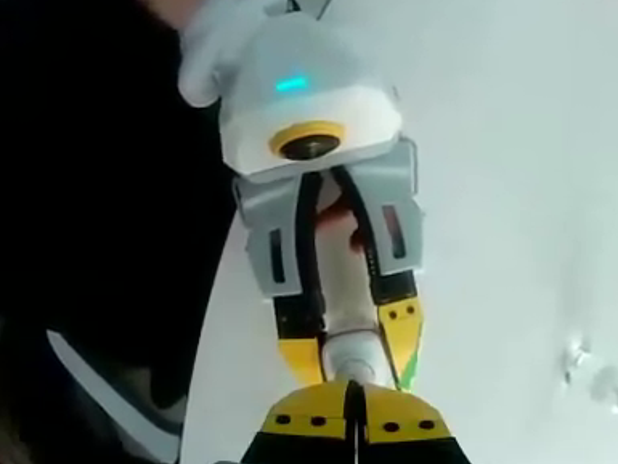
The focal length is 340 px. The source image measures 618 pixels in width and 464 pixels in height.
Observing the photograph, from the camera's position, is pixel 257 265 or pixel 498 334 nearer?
pixel 257 265

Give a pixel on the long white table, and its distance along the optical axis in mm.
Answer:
(562, 114), 213 mm

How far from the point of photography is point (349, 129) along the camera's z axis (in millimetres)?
113

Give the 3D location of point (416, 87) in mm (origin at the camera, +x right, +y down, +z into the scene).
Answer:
(77, -108, 229)

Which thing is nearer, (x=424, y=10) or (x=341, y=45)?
(x=341, y=45)

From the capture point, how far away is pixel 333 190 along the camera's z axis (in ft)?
0.670

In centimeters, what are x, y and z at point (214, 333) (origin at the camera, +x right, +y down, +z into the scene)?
(-7.2, 7.4, 24.0)

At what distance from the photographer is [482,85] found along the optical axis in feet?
0.730

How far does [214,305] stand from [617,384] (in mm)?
300

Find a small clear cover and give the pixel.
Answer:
(607, 384)

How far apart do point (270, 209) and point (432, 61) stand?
6.89 inches

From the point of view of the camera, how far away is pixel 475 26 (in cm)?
22.4

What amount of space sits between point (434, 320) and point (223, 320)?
0.493 ft

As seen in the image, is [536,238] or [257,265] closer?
[257,265]

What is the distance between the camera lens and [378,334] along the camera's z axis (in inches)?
5.91

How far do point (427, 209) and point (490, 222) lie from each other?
48mm

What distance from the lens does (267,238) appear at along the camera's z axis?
0.168 meters

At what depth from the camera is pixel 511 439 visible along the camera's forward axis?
20.8 cm

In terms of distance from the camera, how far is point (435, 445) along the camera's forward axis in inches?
2.70
